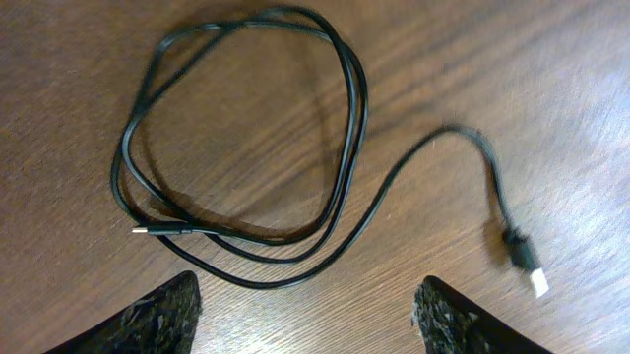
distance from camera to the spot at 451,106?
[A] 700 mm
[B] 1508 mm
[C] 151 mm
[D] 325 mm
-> [C] 151 mm
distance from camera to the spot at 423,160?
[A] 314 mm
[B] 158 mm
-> [B] 158 mm
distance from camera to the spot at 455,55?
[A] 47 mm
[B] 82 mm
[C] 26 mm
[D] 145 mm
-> [D] 145 mm
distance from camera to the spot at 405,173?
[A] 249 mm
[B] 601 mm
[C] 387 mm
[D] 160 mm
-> [D] 160 mm
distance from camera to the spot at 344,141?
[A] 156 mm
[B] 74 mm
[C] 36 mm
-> [A] 156 mm
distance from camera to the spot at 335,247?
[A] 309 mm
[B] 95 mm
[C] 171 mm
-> [C] 171 mm
